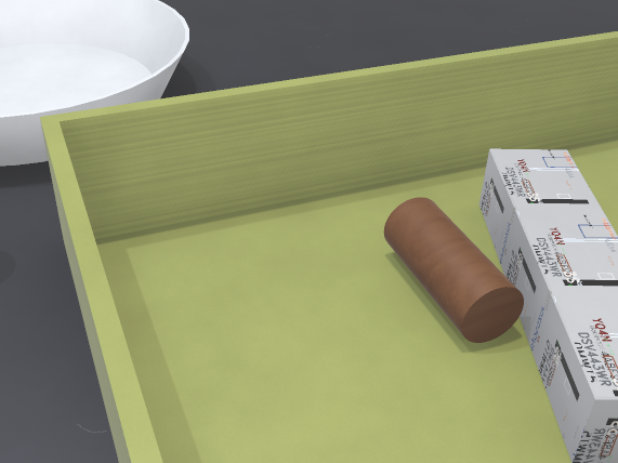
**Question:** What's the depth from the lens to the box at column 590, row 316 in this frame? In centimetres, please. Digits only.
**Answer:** 31.6

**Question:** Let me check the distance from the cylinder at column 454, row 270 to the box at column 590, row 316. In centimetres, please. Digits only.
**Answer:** 6.3

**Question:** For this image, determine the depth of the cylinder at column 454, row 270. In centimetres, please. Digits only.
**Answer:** 35.3

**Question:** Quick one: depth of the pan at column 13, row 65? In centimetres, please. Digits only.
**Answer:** 58.9

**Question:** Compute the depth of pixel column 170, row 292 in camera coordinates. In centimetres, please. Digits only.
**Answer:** 37.8

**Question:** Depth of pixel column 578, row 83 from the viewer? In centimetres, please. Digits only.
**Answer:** 48.4

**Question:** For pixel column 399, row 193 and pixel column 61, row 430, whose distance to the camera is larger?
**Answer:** pixel column 399, row 193

